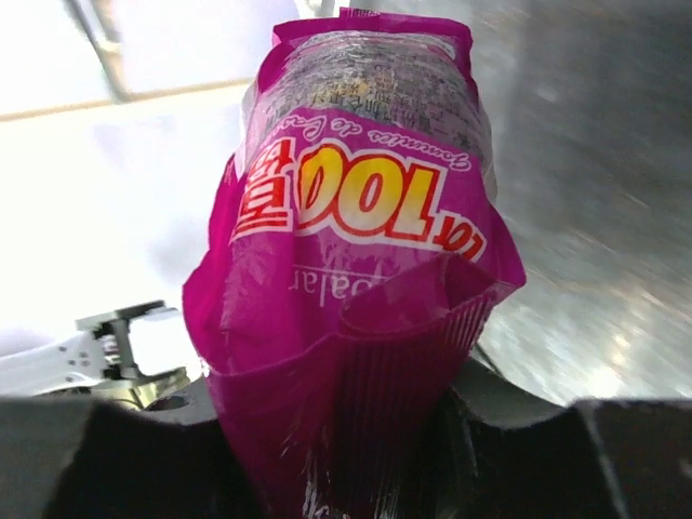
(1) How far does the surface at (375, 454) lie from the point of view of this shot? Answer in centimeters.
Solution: 8cm, roughly.
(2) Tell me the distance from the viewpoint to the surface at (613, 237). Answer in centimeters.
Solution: Somewhere near 17cm.
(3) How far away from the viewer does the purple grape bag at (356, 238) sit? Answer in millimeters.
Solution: Depth: 77mm.
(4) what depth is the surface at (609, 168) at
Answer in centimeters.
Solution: Close to 16cm.
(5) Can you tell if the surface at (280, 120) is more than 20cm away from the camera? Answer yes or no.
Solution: no
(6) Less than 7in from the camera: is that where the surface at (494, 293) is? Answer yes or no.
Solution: yes
